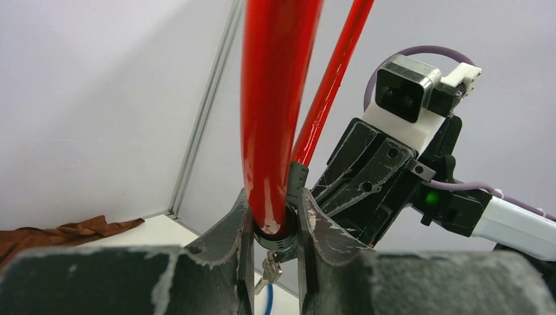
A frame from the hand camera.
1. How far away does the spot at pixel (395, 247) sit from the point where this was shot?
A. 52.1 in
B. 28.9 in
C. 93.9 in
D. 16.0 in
B. 28.9 in
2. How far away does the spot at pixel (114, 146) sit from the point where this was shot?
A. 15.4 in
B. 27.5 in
B. 27.5 in
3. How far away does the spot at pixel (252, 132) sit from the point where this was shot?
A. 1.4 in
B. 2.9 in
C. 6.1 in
B. 2.9 in
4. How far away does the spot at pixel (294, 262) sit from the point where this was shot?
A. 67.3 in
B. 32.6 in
B. 32.6 in
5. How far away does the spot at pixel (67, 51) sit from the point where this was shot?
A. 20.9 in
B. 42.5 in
A. 20.9 in
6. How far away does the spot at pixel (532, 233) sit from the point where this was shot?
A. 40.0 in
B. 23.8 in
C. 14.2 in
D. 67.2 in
C. 14.2 in
